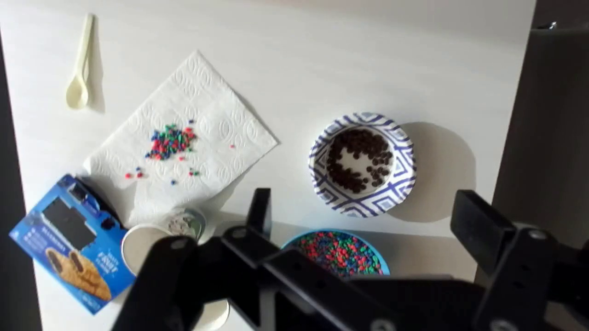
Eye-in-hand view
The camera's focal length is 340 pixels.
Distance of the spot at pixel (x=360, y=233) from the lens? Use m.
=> approx. 0.528 m
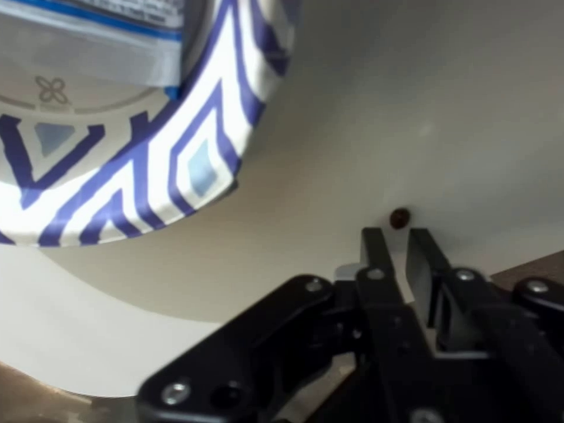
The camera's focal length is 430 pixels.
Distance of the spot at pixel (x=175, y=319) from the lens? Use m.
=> approx. 0.215 m
